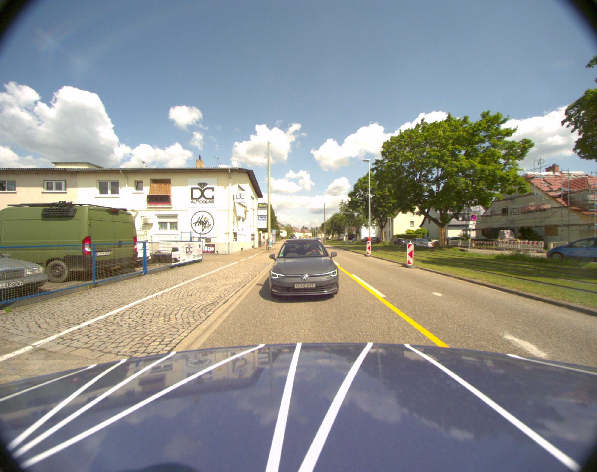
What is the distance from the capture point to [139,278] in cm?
811

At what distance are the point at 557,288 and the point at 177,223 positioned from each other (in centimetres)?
2193

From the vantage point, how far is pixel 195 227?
58.6 feet

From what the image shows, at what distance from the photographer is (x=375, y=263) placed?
13.0 meters

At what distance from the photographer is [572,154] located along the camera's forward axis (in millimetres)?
10978

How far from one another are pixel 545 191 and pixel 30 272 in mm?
39937

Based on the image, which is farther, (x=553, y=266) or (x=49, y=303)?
(x=553, y=266)

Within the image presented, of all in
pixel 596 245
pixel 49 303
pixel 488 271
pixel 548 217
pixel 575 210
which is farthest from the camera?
pixel 548 217

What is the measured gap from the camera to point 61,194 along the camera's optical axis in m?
17.9

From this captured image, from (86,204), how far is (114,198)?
2.51m

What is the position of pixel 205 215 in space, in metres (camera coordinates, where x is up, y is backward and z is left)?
(1.96, -17.85, 8.01)

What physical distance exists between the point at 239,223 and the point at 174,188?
244 inches

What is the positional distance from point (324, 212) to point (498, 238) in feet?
106

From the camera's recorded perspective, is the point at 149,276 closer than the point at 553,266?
Yes

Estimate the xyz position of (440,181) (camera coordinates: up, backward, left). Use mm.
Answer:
(6170, -22582, -15119)

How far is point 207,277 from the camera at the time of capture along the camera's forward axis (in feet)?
27.7

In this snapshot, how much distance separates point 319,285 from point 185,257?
28.7 ft

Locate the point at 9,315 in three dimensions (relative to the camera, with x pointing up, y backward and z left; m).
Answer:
(-1.61, -4.41, 6.10)

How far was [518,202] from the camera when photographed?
28024mm

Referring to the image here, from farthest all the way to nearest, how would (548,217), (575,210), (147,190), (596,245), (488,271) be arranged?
(548,217), (575,210), (147,190), (596,245), (488,271)

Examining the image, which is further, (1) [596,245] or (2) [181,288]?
(1) [596,245]

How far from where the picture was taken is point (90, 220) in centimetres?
687

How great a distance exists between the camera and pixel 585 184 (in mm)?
23262
